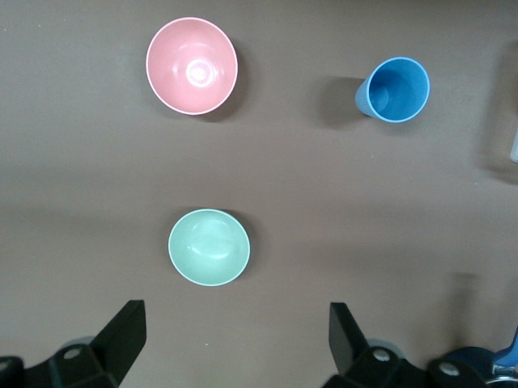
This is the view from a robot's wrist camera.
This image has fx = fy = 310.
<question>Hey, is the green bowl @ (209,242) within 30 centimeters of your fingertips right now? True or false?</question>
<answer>false</answer>
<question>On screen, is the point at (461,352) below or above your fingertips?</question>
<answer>below</answer>
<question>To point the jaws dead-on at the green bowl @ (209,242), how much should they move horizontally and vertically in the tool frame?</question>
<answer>7.8 centimeters left and 7.2 centimeters down</answer>
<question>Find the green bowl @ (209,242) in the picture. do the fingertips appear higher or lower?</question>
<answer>lower</answer>
